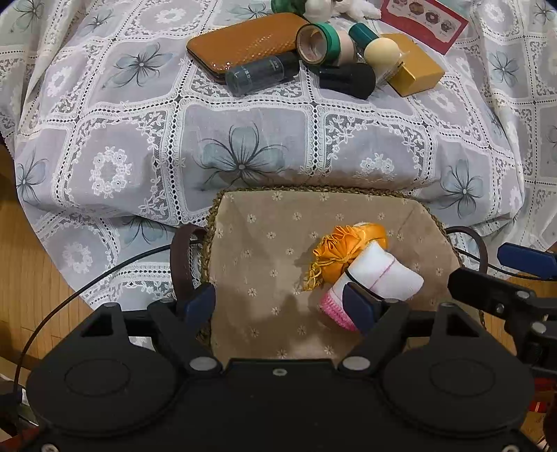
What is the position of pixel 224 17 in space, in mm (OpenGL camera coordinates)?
(-75, 277, -254)

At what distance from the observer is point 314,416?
0.043 meters

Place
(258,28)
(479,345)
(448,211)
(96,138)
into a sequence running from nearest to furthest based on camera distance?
(479,345)
(96,138)
(258,28)
(448,211)

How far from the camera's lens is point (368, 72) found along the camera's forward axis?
0.687ft

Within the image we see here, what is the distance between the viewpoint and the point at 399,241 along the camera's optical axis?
28.7 cm

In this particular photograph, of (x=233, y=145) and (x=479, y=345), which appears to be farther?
(x=233, y=145)

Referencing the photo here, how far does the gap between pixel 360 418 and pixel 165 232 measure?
0.245 m

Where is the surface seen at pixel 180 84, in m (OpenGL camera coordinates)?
(-0.095, 0.135, -0.206)

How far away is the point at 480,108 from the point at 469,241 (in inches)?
7.82

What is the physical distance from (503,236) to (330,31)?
37.6 centimetres

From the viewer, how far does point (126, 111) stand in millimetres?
193

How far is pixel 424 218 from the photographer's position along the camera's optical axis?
258 mm

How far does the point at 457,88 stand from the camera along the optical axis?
0.908 feet

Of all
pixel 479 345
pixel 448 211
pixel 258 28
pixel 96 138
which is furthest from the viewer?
pixel 448 211

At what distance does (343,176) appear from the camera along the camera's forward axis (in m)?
0.230

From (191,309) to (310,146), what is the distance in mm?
162

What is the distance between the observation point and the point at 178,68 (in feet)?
0.702

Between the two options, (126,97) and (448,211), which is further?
(448,211)

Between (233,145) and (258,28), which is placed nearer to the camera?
(233,145)

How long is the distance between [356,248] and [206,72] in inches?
8.82

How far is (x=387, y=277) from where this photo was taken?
0.668ft

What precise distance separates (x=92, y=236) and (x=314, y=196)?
26.5 cm

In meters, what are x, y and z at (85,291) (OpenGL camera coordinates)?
(-0.254, -0.085, -0.260)
